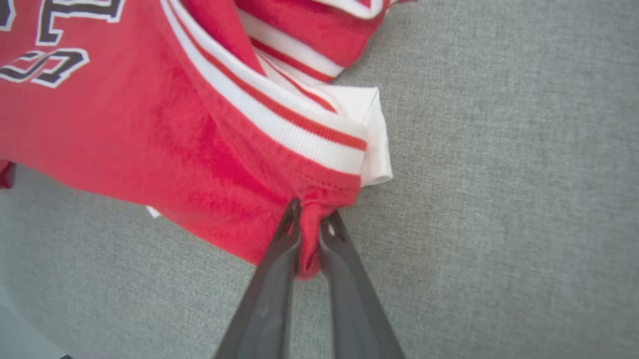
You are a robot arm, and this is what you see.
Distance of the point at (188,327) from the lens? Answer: about 10.8 cm
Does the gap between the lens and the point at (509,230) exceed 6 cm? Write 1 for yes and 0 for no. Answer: 1
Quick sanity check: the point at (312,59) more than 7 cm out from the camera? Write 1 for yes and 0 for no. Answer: 1
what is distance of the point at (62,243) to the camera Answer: about 13.9 cm
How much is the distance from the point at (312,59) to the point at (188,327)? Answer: about 12.9 cm
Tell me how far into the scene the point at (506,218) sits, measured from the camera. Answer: about 8.7 cm
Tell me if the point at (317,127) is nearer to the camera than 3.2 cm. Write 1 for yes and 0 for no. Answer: 0
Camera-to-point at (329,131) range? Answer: about 7.6 cm
